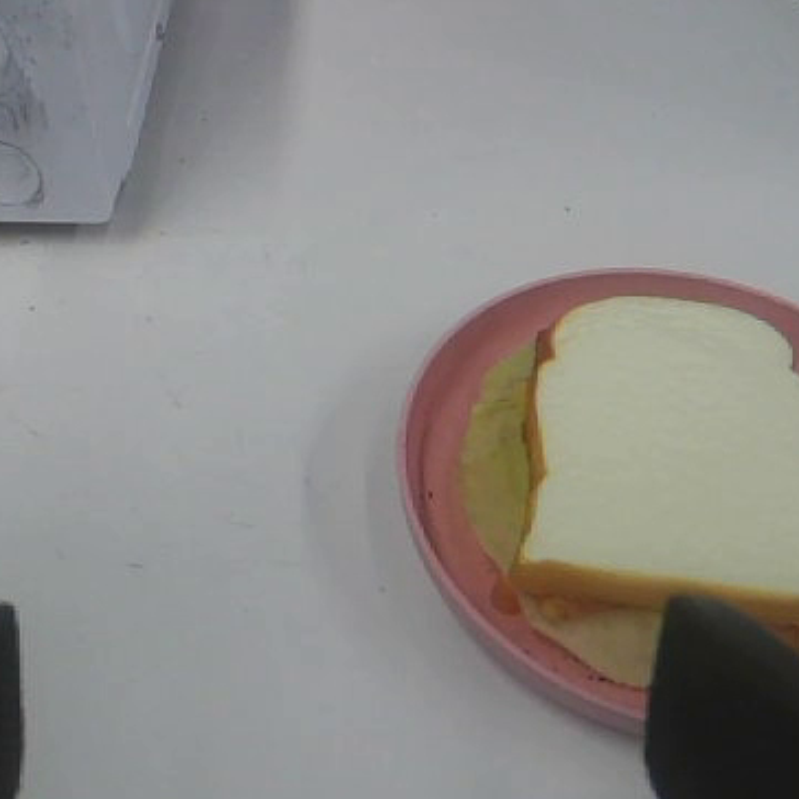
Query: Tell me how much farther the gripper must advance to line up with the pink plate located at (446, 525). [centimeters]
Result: 26.1
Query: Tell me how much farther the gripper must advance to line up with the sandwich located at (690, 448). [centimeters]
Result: 24.8
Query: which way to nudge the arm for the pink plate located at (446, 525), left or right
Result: right
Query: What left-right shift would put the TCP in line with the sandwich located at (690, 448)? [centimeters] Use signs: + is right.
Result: 12.9
